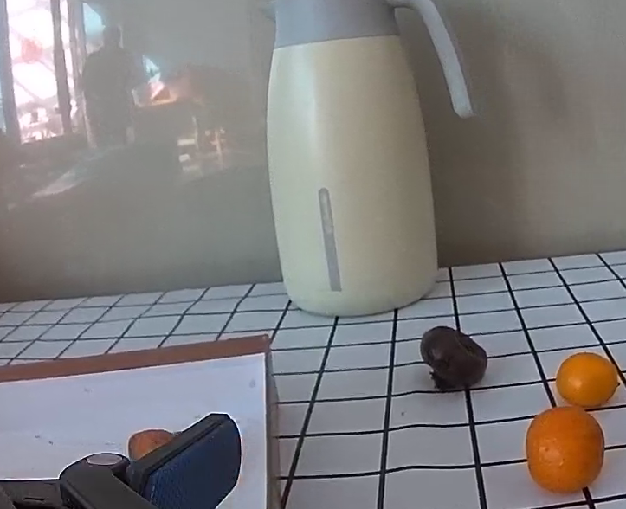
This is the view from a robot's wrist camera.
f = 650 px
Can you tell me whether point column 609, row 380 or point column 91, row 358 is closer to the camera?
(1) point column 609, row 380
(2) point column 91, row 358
1
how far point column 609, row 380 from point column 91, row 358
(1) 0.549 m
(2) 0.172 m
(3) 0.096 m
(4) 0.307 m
4
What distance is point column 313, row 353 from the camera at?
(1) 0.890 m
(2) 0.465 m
2
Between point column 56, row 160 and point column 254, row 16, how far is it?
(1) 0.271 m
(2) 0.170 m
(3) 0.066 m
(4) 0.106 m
1
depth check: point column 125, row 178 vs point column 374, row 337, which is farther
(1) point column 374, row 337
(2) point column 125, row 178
2
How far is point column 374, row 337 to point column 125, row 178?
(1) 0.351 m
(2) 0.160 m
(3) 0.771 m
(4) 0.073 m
1
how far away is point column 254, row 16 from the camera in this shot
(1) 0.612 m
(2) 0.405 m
1
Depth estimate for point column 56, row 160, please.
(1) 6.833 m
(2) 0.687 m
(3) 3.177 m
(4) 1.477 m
2
